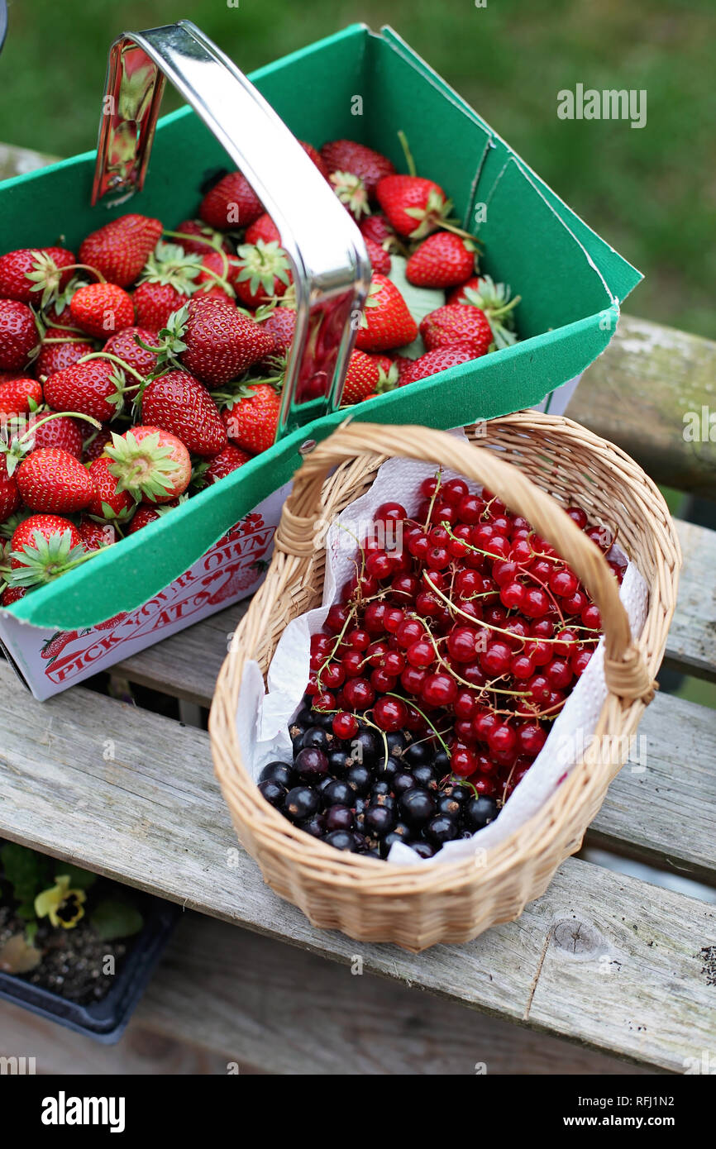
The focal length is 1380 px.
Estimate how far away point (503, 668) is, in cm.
45.4
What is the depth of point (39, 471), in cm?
47.3
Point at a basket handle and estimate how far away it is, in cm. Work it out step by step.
Position in the image: (271, 182)
Opposite edges: (137, 34), (350, 350)
Apparent size = sqrt((350 - 137)^2 + (350 - 34)^2) = 381 px
True size: about 11.8 cm
Depth = focal length * true size / apparent size = 1380 * 11.8 / 381 = 42.7 cm
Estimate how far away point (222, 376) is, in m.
0.504
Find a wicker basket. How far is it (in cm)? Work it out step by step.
Position in the image: (627, 670)
Opposite edges: (352, 936), (554, 417)
Apparent size = sqrt((554 - 352)^2 + (936 - 417)^2) = 557 px
True size: about 16.9 cm
Depth = focal length * true size / apparent size = 1380 * 16.9 / 557 = 41.9 cm
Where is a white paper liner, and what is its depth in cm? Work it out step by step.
Position in the image: (295, 674)
Opposite edges: (292, 622), (589, 742)
Apparent size = sqrt((589 - 292)^2 + (742 - 622)^2) = 320 px
True size: about 10.6 cm
Depth = focal length * true size / apparent size = 1380 * 10.6 / 320 = 45.7 cm
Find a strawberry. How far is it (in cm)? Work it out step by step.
Position in the image: (215, 340)
Opposite edges: (164, 329), (269, 352)
Apparent size = sqrt((269 - 164)^2 + (352 - 329)^2) = 107 px
True size: about 3.9 cm
Depth = focal length * true size / apparent size = 1380 * 3.9 / 107 = 50.3 cm
